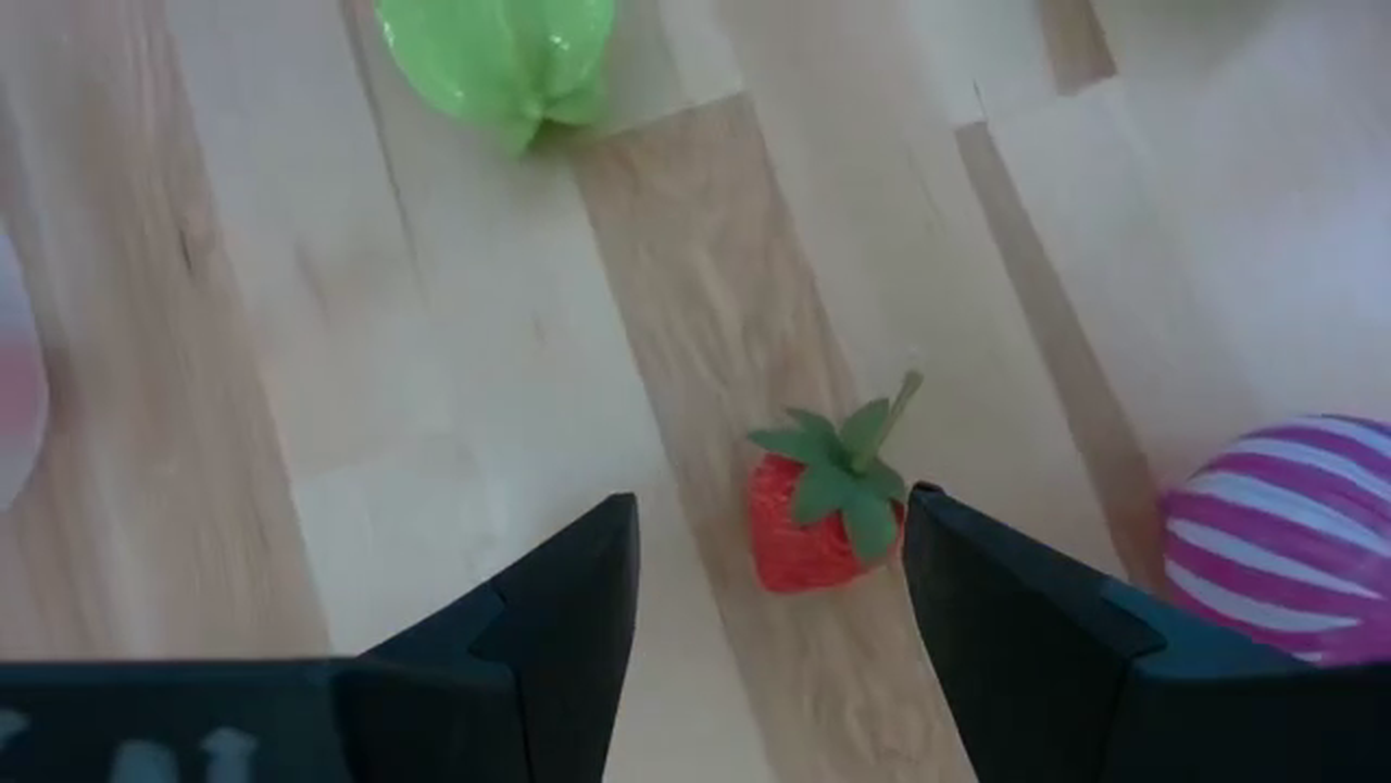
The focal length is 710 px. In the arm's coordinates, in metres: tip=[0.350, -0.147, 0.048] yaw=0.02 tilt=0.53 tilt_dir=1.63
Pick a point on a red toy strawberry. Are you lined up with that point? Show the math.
Red toy strawberry: pixel (829, 496)
Spot straight below the gripper: (757, 522)
Error right in the picture: about 0.013 m
Error up in the picture: about 0.004 m
Picture right, in the arm's axes = (cos(yaw), sin(yaw)) = (cos(0.02), sin(0.02)) = (1.000, 0.020)
Picture up, in the arm's axes = (-sin(yaw), cos(yaw)) = (-0.020, 1.000)
Move = error right * picture right + error up * picture up = 0.013 * (1.000, 0.020) + 0.004 * (-0.020, 1.000) = (0.013, 0.004) m
Goal = tip + move = (0.350, -0.147) + (0.013, 0.004) = (0.363, -0.143) m
Distance to move = sqrt(0.013^2 + 0.004^2) = 0.014 m
Lined up (within 0.02 m)? 0.014 < 0.02, so yes
